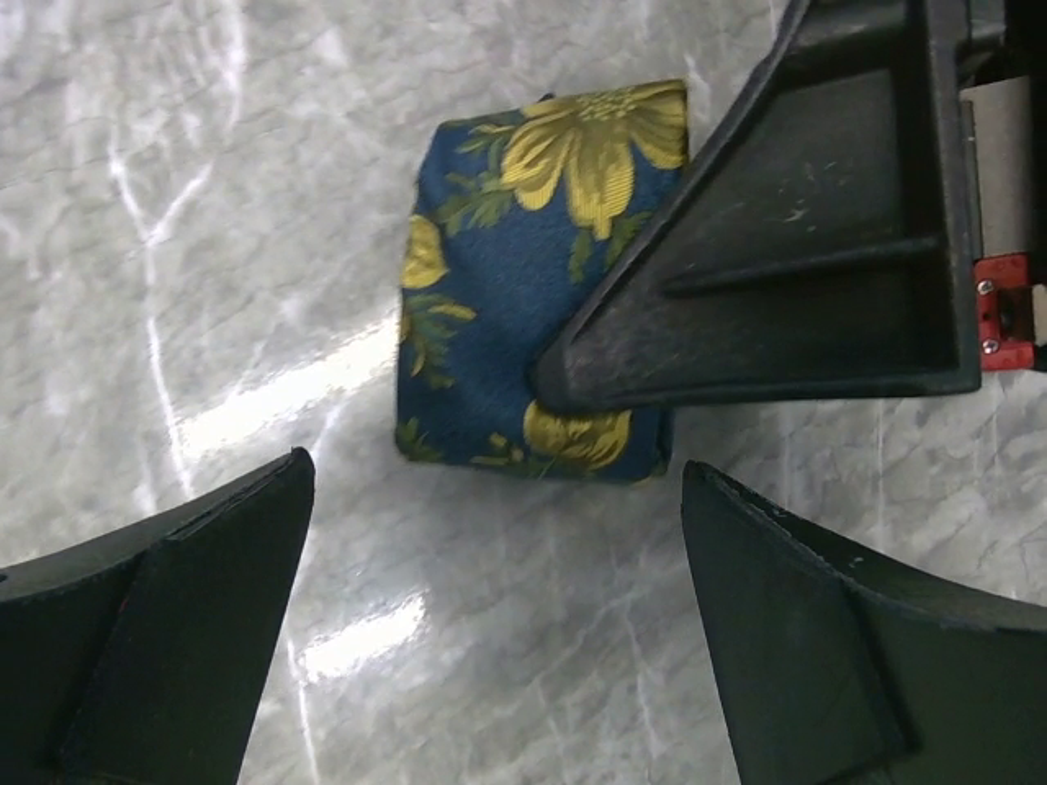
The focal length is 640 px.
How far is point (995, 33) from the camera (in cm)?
9.3
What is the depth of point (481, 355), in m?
0.14
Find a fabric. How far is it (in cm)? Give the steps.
Location: (535, 195)
Edge pixels: (530, 476), (551, 99)
Size in the image = sqrt((551 - 530)^2 + (476 - 99)^2) = 378 px
Real size ≈ 8.4 cm
Distance = focal length * real size / size in the image = 640 * 8.4 / 378 = 14.2 cm
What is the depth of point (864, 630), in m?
0.07
